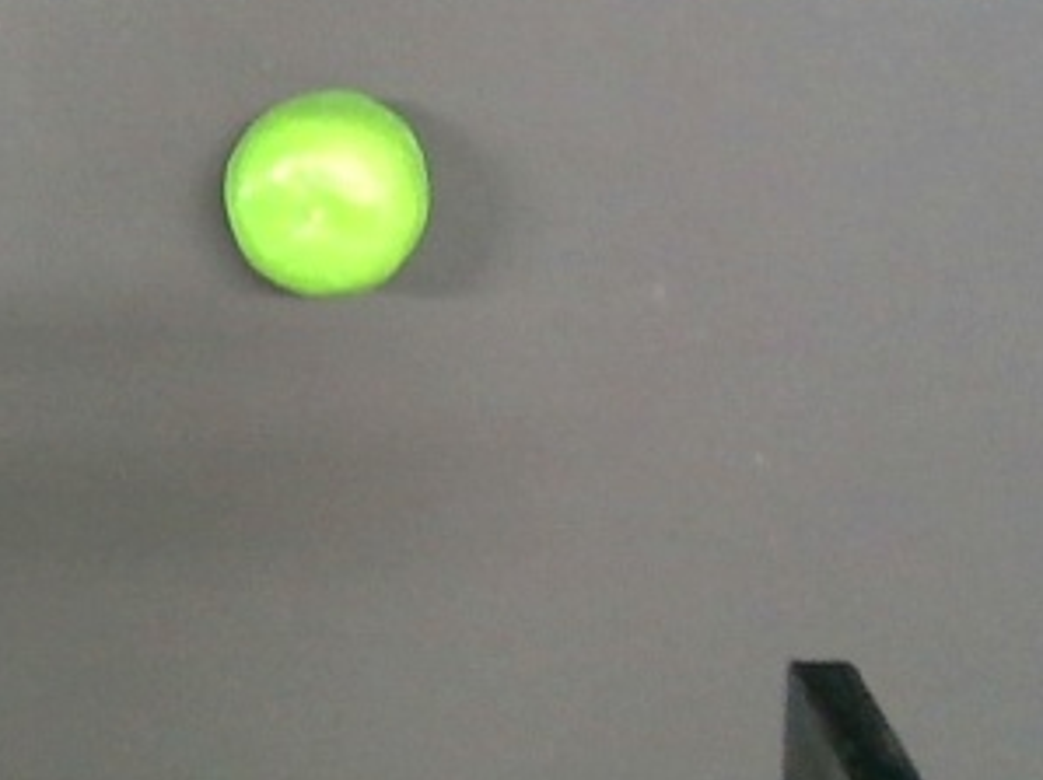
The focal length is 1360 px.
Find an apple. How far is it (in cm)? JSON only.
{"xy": [327, 194], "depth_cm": 49.0}
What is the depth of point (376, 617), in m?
0.602
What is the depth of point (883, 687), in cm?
60.8
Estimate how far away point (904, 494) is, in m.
0.588
